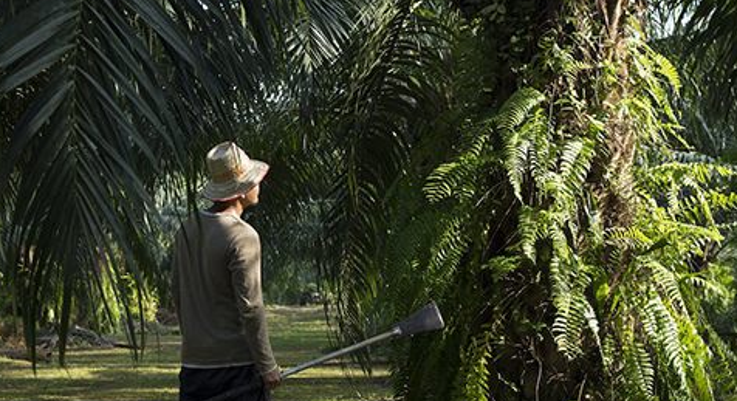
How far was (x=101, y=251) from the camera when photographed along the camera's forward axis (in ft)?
11.5

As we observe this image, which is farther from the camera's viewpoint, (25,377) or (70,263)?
(25,377)

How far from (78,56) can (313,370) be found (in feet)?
46.1

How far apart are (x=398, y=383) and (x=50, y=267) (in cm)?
358

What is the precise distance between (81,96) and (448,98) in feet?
15.2

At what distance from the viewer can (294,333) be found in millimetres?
33093

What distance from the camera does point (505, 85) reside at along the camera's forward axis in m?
6.37

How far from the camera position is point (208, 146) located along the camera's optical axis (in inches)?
196

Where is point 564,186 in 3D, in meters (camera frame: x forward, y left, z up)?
(5.76, -1.00, 0.07)

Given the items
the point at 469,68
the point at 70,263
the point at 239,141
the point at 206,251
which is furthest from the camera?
the point at 239,141

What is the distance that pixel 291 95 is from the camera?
410 inches

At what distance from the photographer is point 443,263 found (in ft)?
19.4

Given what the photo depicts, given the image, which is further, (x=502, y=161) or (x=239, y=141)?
(x=239, y=141)

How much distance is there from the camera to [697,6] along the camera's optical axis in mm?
8084

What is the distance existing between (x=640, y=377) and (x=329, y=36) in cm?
384

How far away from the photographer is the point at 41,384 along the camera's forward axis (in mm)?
15015

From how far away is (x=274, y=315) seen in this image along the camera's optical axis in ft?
175

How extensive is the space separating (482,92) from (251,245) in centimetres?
185

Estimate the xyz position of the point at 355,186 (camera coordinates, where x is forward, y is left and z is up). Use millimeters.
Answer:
(7699, 91, 95)

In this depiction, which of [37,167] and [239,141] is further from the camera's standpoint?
[239,141]

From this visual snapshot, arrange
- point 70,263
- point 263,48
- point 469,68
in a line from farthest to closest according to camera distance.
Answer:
point 469,68, point 263,48, point 70,263

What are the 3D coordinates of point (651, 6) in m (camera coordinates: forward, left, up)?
(7.04, -1.75, 1.20)

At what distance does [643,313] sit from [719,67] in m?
3.44
